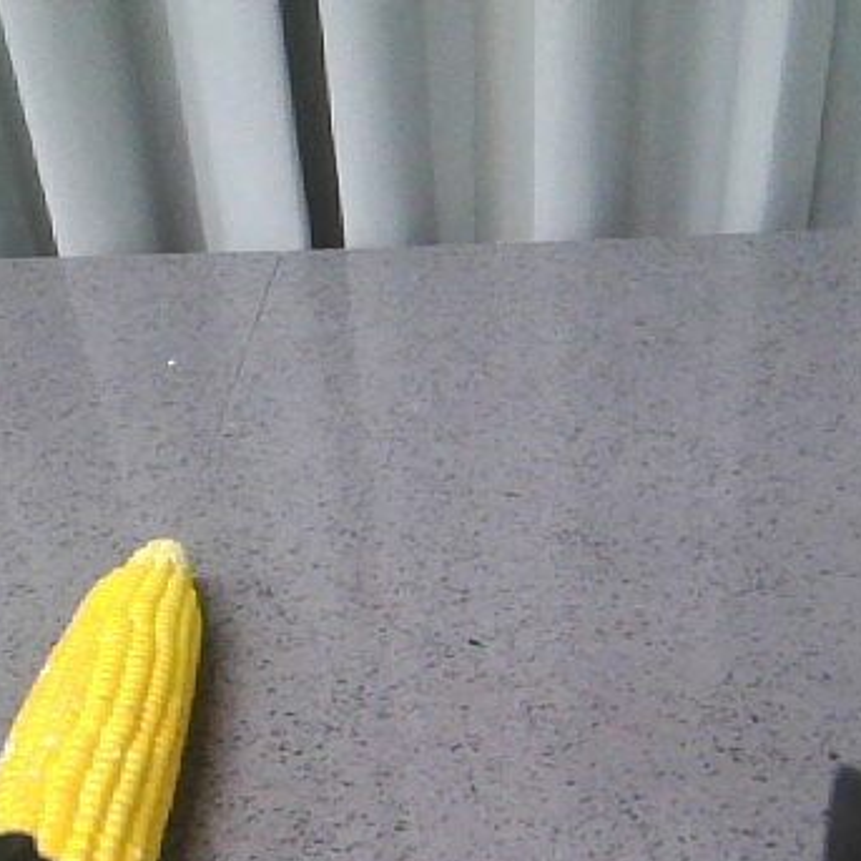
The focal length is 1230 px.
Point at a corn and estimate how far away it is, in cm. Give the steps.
Pixel: (86, 771)
Edge pixels: (10, 728), (173, 778)
Apparent size = √((173 - 10)² + (778 - 728)²) = 170 px
Actual size ≈ 4.9 cm
Distance = focal length × actual size / apparent size = 1230 × 4.9 / 170 = 35.5 cm
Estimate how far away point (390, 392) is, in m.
0.59
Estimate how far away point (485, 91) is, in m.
0.69
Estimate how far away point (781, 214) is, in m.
0.72
